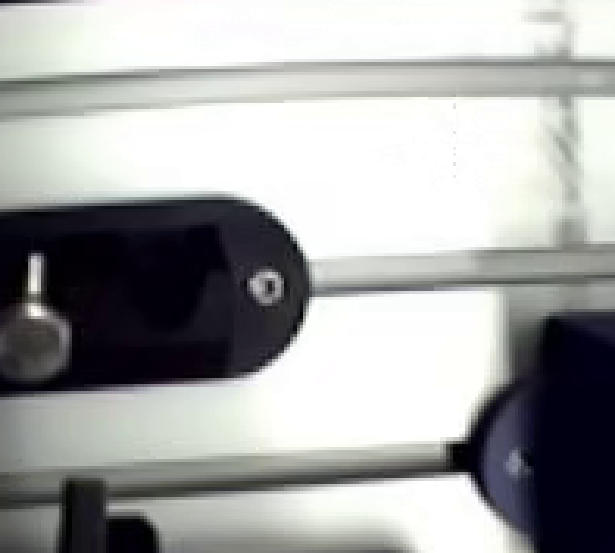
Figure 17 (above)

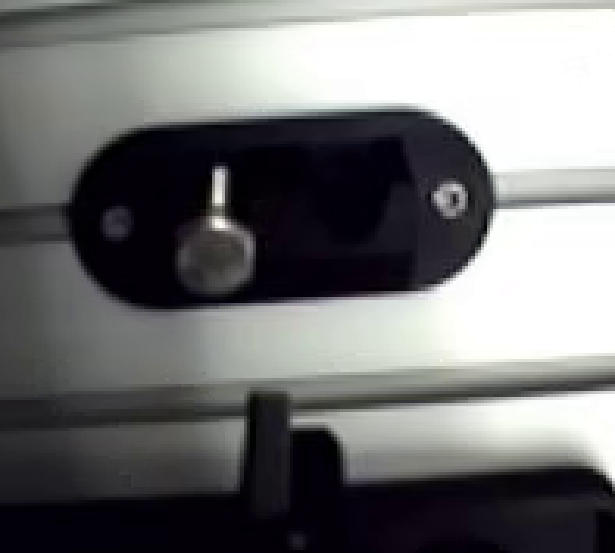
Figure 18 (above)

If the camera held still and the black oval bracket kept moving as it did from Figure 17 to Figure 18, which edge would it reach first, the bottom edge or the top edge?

the top edge

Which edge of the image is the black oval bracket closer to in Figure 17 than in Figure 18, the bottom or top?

bottom

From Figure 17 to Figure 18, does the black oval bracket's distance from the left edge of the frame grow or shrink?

grow

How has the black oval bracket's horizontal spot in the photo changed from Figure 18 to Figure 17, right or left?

left

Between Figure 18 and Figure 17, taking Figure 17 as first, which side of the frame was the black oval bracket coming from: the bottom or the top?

the bottom

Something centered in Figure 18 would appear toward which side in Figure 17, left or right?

left

